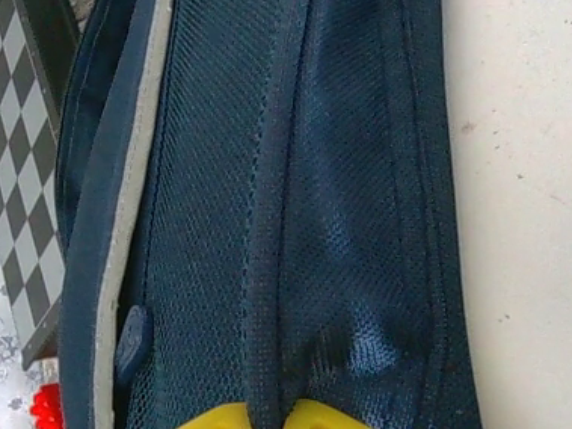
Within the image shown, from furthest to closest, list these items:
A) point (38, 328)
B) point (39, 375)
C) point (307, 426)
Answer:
point (39, 375), point (38, 328), point (307, 426)

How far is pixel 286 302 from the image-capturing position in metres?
0.090

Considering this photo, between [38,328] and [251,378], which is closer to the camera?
[251,378]

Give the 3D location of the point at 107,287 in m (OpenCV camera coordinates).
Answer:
(-0.038, 0.015, 0.123)

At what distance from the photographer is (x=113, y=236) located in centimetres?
12.3

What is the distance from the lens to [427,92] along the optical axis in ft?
0.353

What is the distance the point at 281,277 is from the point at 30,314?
17.14 inches

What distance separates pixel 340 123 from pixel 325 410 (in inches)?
1.82

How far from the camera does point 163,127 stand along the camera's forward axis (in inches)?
4.71

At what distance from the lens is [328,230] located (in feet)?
0.316

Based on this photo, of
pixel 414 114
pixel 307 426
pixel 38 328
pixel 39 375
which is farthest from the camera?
pixel 39 375

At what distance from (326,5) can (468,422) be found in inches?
2.89

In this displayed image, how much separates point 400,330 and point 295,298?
0.019 metres

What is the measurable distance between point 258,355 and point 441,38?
67 mm

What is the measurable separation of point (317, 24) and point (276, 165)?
0.084ft

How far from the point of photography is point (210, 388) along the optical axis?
0.326ft

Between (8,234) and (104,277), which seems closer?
(104,277)

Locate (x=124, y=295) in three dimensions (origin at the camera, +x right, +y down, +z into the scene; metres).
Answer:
(-0.034, 0.017, 0.122)

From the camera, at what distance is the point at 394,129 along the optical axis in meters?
0.105

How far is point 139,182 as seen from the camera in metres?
0.122

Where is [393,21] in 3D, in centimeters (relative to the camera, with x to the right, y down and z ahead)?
(1.9, -3.5, 10.8)

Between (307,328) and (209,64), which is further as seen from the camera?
(209,64)

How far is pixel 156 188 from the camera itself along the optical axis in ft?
0.391
